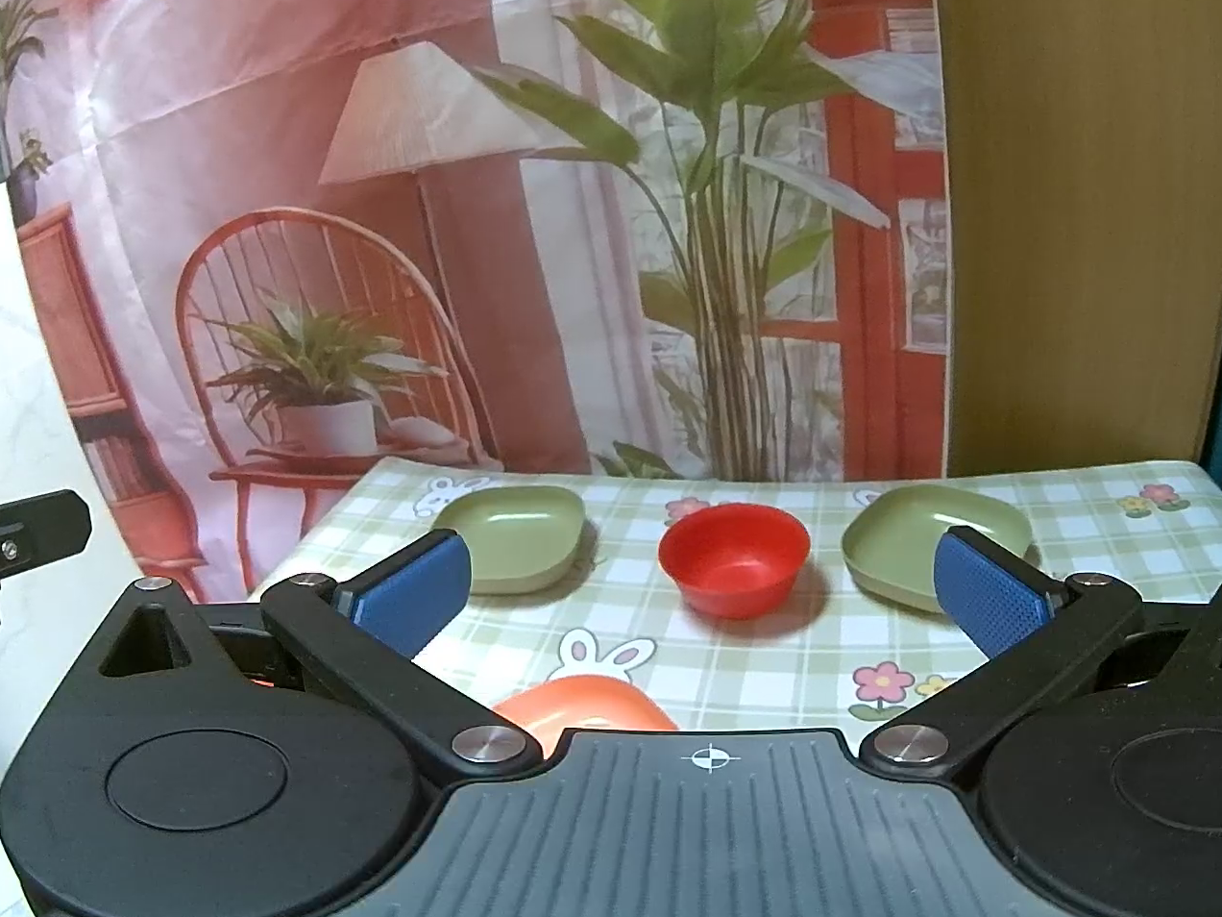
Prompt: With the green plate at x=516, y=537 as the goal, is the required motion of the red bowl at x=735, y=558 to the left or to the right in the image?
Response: left

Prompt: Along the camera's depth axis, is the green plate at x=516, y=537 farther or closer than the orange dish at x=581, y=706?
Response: farther

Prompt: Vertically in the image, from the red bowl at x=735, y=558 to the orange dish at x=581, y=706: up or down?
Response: down

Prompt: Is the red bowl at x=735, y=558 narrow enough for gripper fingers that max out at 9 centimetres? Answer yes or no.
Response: no

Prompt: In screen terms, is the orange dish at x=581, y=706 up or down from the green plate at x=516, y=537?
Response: down

